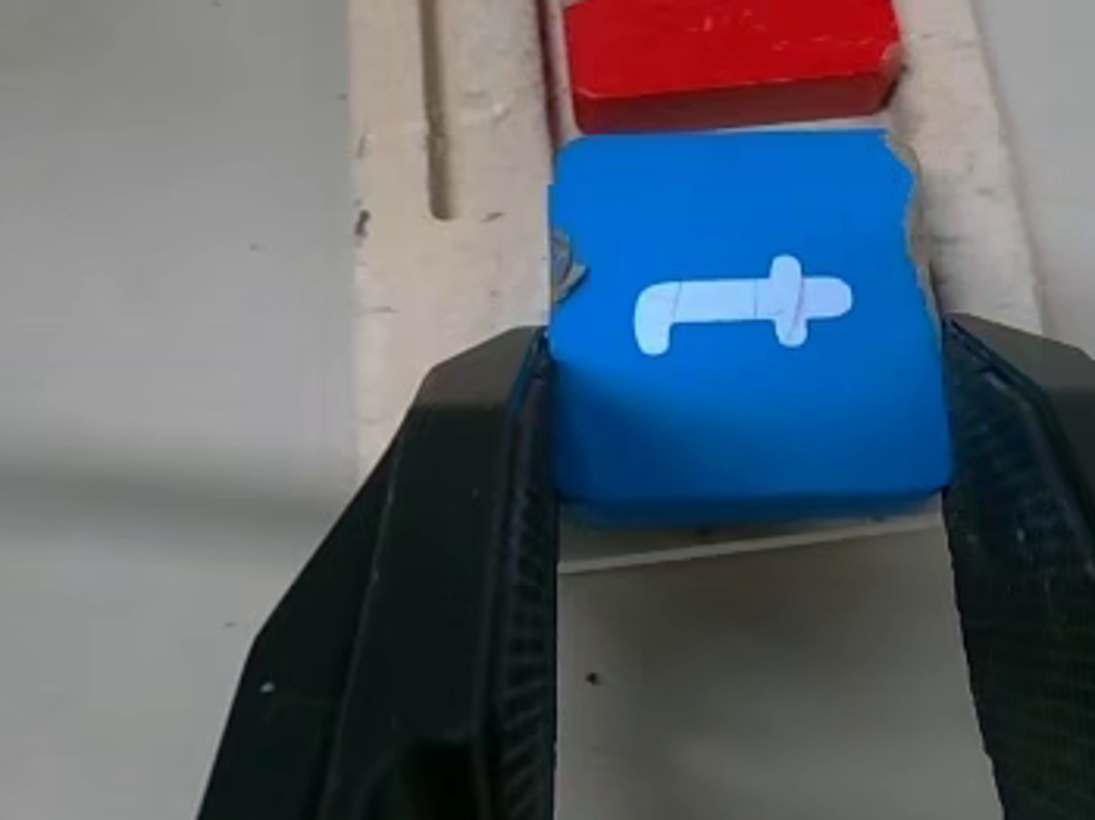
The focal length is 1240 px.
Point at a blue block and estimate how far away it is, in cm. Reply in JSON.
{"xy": [743, 314], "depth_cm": 9.4}
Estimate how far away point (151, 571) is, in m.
0.102
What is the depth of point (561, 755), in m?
0.096
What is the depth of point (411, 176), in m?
0.113
